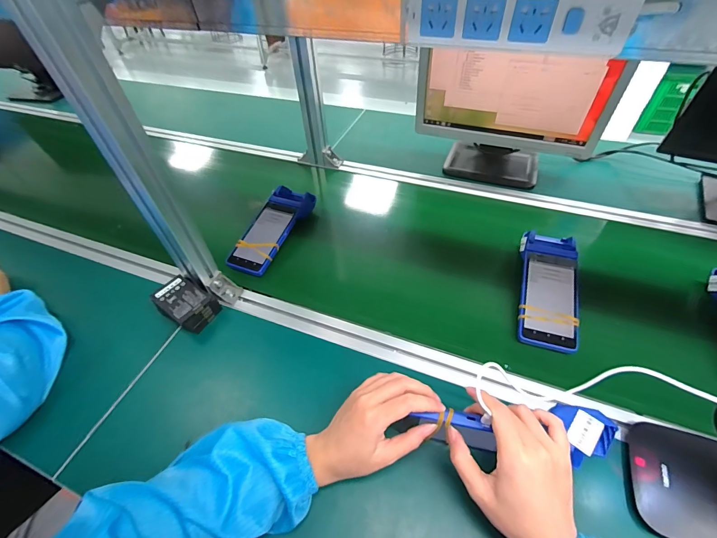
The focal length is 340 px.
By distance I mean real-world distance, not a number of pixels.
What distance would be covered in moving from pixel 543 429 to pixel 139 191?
0.551 m

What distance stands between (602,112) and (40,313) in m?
1.061

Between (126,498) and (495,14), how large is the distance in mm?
590

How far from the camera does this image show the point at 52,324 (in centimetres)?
56.6

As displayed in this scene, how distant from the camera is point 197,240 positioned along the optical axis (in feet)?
1.790

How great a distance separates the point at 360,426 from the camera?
14.46 inches

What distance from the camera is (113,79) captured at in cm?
36.9

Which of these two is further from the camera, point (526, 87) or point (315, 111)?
point (315, 111)

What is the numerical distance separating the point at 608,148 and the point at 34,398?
3.967ft

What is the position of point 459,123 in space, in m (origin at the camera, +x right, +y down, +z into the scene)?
(0.227, -0.329, 0.775)

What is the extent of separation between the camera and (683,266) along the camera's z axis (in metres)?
0.637

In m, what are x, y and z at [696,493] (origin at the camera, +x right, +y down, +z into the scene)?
(0.365, 0.242, 0.371)

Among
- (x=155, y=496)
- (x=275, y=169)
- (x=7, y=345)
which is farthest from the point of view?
(x=275, y=169)

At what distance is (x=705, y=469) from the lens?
376mm

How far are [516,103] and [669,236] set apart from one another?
0.420m

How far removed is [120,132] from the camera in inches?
15.47

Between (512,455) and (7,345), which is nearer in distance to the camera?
(512,455)

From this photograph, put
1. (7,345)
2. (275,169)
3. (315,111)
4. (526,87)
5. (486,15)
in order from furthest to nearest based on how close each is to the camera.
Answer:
(275,169) → (315,111) → (526,87) → (7,345) → (486,15)

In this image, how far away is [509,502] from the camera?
319mm

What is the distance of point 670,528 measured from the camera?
0.361m

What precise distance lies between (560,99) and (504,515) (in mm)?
697

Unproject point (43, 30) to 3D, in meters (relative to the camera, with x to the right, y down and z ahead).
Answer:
(-0.286, -0.217, 0.312)
